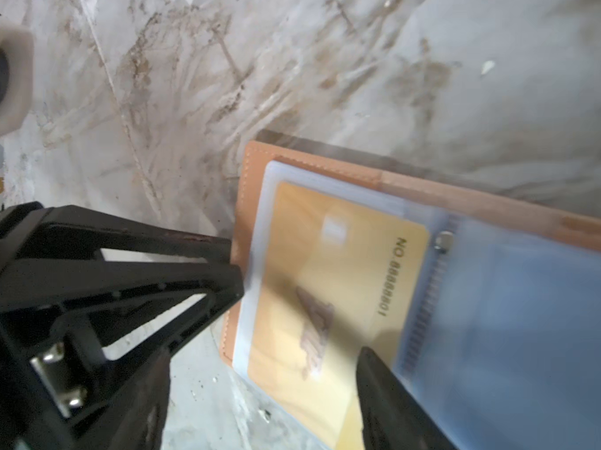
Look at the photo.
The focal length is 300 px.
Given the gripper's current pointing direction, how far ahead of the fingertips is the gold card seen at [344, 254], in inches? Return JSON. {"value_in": 0.8}
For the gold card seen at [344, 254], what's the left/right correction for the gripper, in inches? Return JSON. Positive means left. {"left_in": -1.1}
